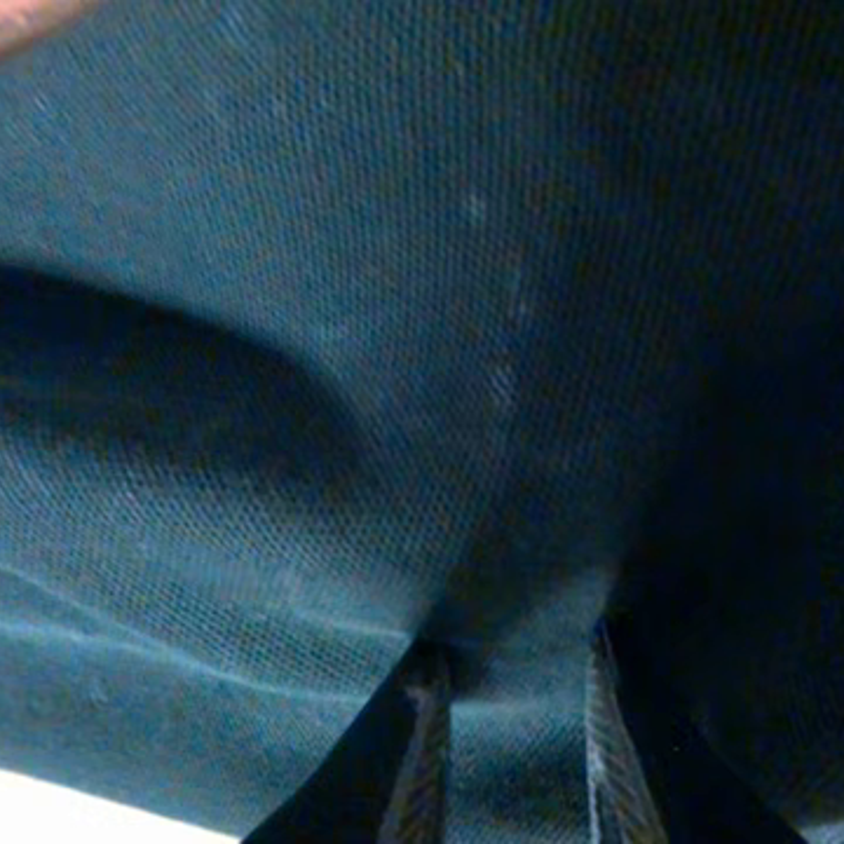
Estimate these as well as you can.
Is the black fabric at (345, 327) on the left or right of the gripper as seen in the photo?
left

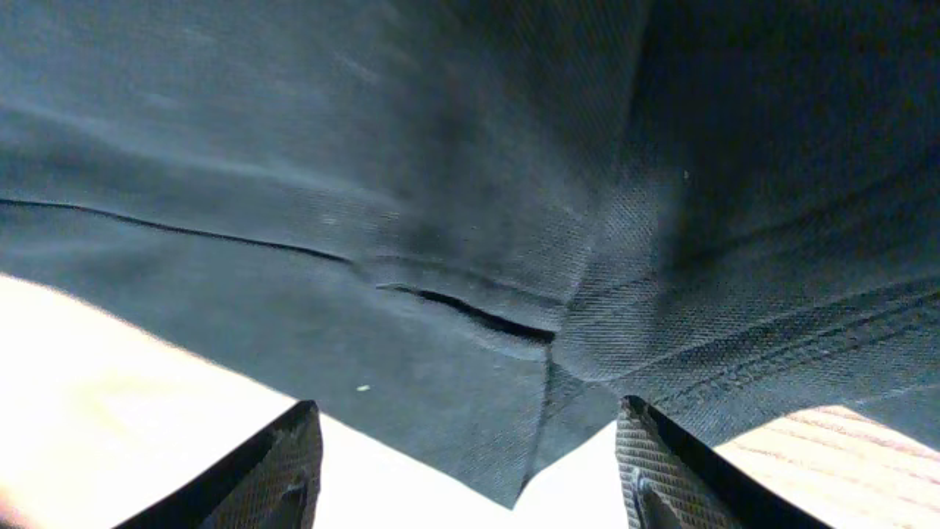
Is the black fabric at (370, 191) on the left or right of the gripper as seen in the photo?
left

